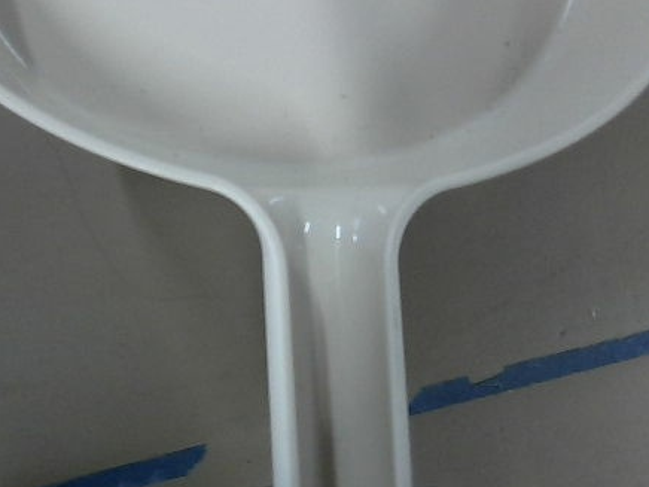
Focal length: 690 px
### How far away from the viewer does point column 450, row 134 sit? A rough figure will do.
About 22 cm

### Tell me if point column 588, row 243 is farther away than point column 8, row 437. Answer yes or no.
Yes

### Which is nearer to us in this shot, point column 319, row 252 or point column 227, row 99?
Point column 319, row 252

### Is point column 240, row 347 more distant from the camera than 50 cm? Answer yes or no.
No

### Can you estimate how far point column 227, row 99 is from point column 8, row 437? A rough figure will do.
About 15 cm

